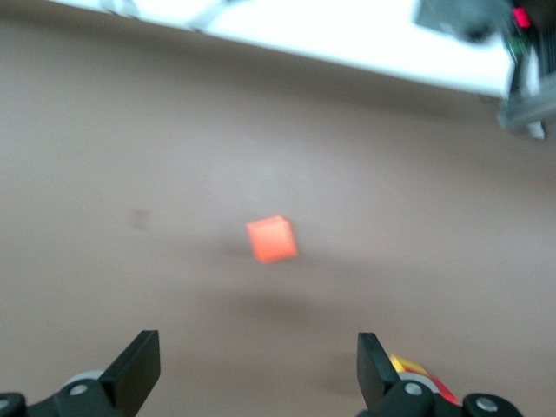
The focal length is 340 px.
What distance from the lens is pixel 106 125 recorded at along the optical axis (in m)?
0.48

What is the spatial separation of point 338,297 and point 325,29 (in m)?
0.39

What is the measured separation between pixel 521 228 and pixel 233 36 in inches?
20.06

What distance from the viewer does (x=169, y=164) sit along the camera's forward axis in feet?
1.59

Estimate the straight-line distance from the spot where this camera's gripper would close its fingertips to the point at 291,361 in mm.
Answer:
363

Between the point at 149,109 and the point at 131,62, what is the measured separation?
7.3 cm

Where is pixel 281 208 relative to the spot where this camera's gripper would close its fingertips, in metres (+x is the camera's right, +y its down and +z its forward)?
(0.011, -0.068, 0.323)

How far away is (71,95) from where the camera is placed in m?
0.48

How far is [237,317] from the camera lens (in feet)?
1.60

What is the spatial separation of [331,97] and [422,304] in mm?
331

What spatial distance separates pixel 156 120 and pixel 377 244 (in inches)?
14.43

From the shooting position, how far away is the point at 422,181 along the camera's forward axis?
1.615 feet

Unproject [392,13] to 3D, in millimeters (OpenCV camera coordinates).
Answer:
(161, -288, 482)

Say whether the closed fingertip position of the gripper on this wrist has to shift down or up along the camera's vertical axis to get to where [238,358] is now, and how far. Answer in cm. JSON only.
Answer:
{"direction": "down", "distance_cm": 15.1}

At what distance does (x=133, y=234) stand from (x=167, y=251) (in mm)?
55

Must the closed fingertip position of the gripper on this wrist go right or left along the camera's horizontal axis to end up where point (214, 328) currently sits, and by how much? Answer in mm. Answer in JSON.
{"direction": "left", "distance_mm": 86}

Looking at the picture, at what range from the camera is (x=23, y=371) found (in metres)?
0.48

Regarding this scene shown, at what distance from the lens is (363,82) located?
0.49m

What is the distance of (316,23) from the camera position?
1.585 feet

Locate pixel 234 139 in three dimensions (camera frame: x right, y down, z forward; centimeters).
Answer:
(-6.7, -10.5, 48.5)

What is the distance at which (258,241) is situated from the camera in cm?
44.3

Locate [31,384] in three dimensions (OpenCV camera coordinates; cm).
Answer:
(-36.0, 24.9, 48.3)
